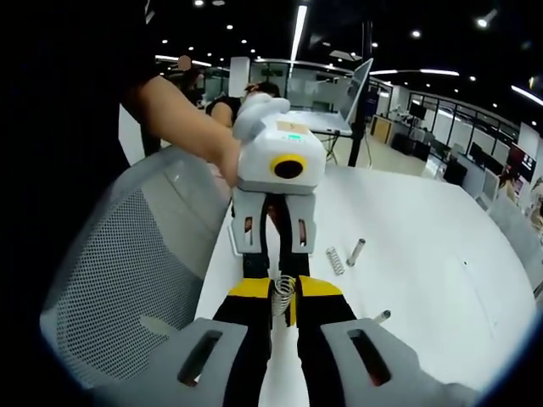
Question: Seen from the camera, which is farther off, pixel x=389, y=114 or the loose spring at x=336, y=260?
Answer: The farther one is pixel x=389, y=114.

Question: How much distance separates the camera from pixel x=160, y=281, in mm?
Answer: Roughly 184 mm from the viewpoint.

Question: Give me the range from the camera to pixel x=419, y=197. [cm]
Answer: Its depth is about 51.0 cm.

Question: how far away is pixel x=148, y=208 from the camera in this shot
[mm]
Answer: It's 201 mm away.

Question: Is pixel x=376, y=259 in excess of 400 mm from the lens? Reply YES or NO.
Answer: NO

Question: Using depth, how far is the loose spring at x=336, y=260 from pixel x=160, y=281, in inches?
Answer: I'd say 10.8 in.

